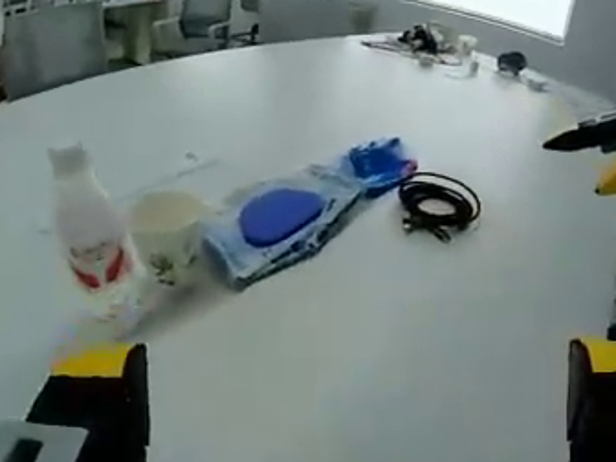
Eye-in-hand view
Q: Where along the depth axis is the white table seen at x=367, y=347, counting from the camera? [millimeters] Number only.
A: 332
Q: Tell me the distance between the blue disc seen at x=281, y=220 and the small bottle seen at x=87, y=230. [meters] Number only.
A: 0.232
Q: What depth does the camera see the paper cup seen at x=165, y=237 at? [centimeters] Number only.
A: 31.4
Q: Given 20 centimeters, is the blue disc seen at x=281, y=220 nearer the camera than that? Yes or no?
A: No
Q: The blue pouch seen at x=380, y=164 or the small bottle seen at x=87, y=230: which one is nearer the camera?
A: small bottle
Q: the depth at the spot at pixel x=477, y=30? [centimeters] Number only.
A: 194.8
